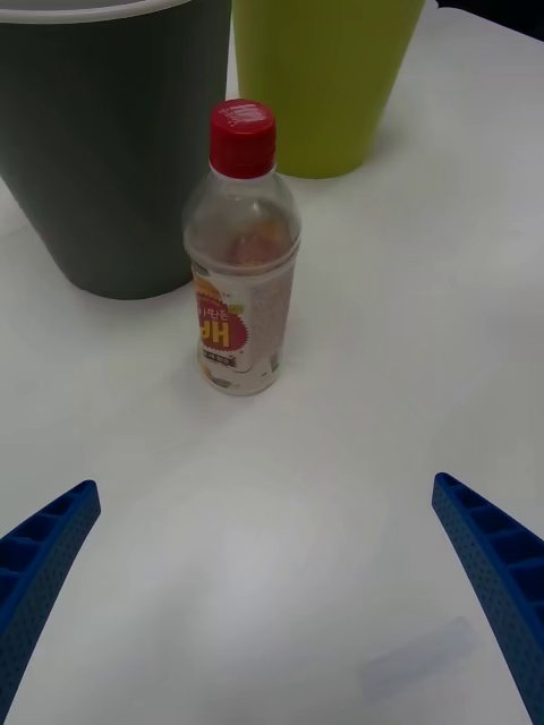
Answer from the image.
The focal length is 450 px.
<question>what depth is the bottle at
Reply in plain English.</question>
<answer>The range from the camera to the bottle is 23.4 centimetres.</answer>
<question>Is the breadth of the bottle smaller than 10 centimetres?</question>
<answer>yes</answer>
